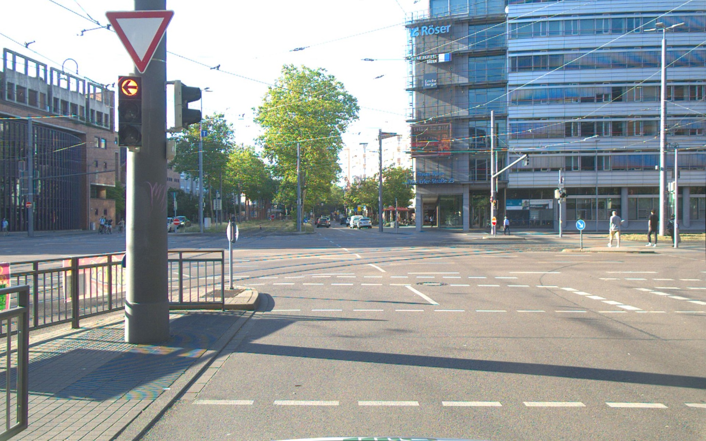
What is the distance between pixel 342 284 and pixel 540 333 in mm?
6634

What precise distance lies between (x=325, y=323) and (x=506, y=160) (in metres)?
55.0

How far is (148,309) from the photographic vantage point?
7287mm

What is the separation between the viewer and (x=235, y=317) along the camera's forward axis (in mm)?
9218

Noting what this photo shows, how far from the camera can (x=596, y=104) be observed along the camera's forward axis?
59349mm

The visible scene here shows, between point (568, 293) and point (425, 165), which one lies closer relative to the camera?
point (568, 293)

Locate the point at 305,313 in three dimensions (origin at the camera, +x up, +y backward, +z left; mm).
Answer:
(-1506, -9682, 863)

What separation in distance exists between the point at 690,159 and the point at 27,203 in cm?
6590

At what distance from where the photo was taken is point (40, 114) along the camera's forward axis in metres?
75.0

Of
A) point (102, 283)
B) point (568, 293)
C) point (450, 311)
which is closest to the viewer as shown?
point (102, 283)

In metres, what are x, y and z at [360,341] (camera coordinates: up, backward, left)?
(-1.53, -7.65, -0.02)

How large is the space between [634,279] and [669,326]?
7.00m

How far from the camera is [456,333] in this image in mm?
8154

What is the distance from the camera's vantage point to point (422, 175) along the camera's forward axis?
63214 millimetres

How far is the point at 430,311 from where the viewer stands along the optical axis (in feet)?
32.7

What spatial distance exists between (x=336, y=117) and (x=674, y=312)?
190 feet

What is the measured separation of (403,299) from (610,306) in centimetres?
377

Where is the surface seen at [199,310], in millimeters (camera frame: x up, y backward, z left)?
(-1496, -9926, 2671)

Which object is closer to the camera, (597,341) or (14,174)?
(597,341)

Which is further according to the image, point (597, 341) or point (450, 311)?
point (450, 311)

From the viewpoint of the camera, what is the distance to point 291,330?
8.44 metres

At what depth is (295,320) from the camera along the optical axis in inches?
356

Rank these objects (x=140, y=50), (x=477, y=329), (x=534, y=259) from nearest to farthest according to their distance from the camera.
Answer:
(x=140, y=50) → (x=477, y=329) → (x=534, y=259)
